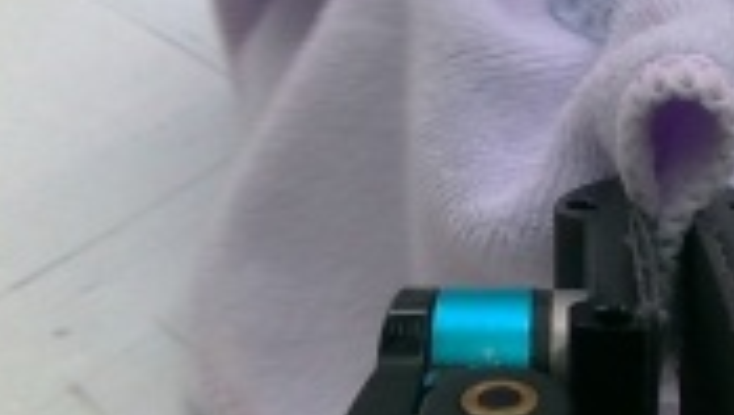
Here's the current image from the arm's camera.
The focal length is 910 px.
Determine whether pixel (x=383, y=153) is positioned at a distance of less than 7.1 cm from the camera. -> No.
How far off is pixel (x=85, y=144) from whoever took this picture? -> Roughly 24.2 cm from the viewpoint.
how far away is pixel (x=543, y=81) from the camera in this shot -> Estimated at 11.5 cm.
